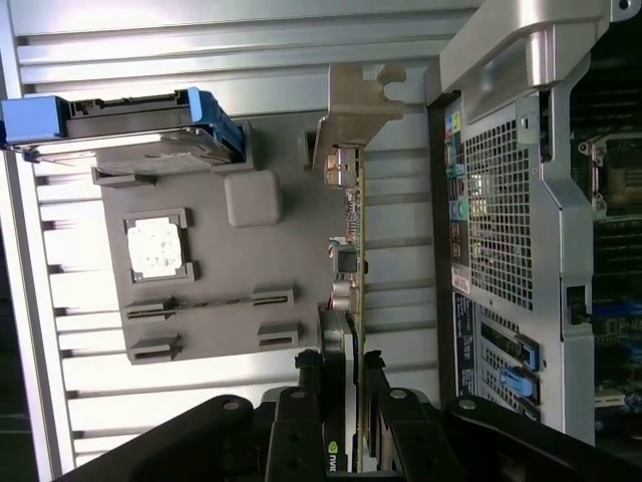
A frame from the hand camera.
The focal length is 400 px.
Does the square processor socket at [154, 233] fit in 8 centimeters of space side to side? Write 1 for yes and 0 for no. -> 1
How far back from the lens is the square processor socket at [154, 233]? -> 33.6 centimeters
